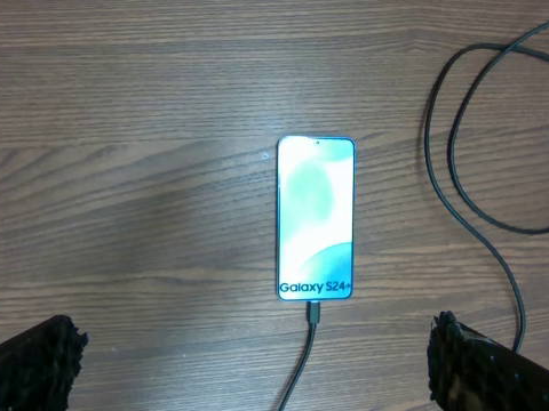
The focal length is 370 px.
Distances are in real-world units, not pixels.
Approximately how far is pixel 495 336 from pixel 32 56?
0.539 metres

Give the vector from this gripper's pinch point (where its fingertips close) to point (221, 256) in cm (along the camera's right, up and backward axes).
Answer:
(-4.7, -1.5, -26.0)

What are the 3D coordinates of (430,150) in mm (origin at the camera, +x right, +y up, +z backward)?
(159, 57, -387)

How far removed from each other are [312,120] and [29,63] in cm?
26.3

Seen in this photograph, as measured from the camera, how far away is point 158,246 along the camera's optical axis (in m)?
0.344

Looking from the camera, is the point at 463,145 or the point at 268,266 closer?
the point at 268,266

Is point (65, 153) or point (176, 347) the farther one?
point (176, 347)

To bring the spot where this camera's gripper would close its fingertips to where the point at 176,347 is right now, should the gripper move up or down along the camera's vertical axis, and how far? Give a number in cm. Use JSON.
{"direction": "down", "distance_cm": 10.3}

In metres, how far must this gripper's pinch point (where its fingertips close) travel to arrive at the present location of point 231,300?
0.273

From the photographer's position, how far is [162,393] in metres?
0.352

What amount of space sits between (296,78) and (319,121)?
47 mm

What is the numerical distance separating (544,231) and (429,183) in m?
0.145

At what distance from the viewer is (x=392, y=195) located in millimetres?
382

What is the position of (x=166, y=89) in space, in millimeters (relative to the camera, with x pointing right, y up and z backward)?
(-100, 107, -339)

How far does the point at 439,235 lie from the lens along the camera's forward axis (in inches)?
15.46

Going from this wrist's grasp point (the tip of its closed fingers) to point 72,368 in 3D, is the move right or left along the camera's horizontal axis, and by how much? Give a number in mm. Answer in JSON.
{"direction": "left", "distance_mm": 46}

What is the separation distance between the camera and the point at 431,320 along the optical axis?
1.296 feet

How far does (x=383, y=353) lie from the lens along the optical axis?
1.273ft

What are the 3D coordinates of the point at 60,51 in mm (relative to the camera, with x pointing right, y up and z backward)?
(-192, 138, -323)

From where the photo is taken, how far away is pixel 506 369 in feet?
0.237

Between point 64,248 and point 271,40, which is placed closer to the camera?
point 64,248

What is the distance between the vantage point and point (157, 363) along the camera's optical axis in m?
0.349

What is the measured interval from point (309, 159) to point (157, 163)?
14.3cm

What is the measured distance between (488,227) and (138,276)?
0.362m

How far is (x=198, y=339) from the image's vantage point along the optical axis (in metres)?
0.355
